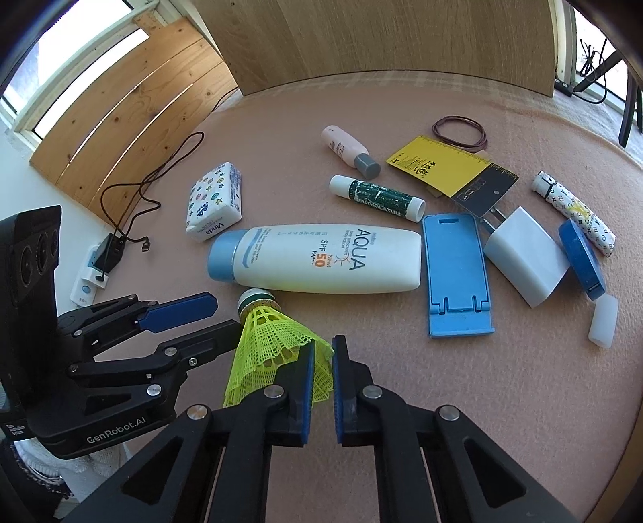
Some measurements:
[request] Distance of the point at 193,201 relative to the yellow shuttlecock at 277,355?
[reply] 18.4 centimeters
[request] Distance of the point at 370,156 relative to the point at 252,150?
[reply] 15.7 centimeters
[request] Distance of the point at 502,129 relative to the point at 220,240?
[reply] 26.5 centimeters
